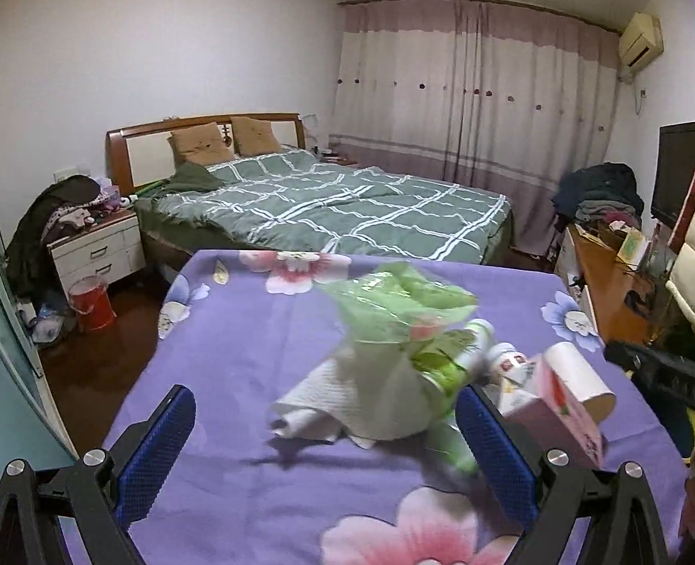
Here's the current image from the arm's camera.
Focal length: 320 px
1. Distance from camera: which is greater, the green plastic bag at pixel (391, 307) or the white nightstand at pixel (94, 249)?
the white nightstand
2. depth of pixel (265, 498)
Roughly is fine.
19 cm
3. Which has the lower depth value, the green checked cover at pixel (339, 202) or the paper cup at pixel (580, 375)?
the paper cup
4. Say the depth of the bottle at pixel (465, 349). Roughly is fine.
28 cm
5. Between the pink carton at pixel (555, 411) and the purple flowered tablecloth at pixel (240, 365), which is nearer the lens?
the pink carton
